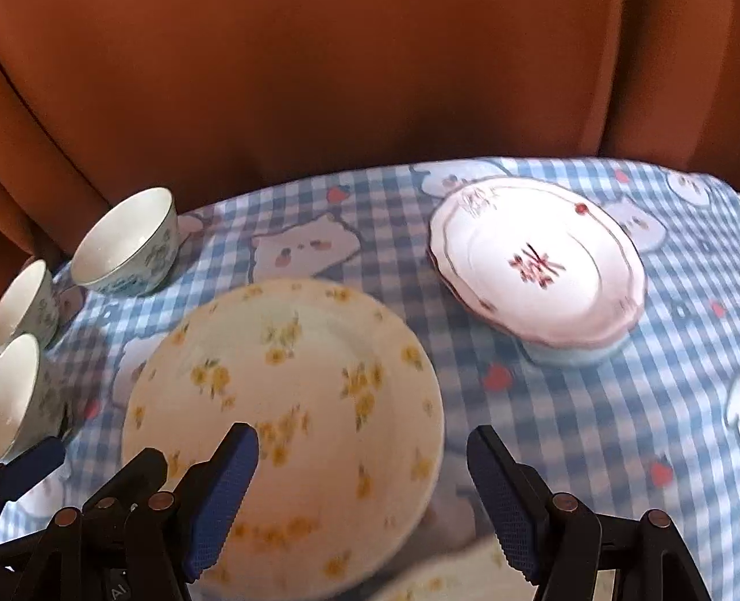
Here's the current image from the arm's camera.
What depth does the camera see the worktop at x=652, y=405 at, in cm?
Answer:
approx. 18.5cm
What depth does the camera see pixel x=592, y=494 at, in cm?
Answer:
approx. 16.0cm
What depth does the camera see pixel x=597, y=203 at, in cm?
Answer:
approx. 31.7cm
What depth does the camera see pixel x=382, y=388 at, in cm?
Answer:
approx. 19.3cm
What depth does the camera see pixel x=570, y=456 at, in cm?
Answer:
approx. 17.7cm
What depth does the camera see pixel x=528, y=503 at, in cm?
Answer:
approx. 6.9cm
